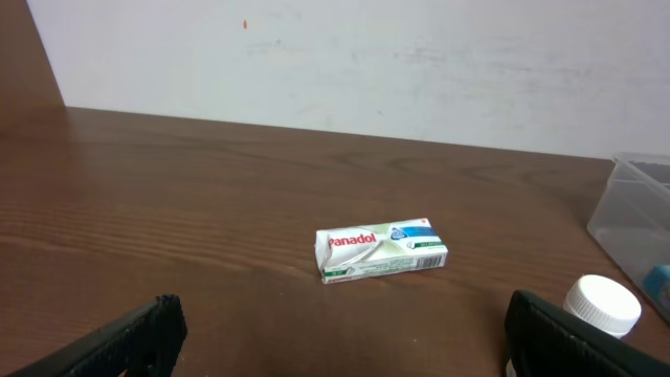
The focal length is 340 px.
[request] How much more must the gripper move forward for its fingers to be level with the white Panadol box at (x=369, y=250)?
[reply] 18.9 centimeters
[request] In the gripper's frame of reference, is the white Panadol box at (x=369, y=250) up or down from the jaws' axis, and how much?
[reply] 11.9 centimeters down
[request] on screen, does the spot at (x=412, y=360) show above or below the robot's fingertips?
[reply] Below
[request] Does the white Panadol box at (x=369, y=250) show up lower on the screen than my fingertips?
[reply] No
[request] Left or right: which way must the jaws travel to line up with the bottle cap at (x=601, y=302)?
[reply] Right
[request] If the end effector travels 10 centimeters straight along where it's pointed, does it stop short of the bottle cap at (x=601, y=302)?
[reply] No
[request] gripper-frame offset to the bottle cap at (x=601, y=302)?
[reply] 13.8 centimeters right, then 5.8 centimeters down, then 6.1 centimeters forward
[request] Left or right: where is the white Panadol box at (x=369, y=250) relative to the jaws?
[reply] Right
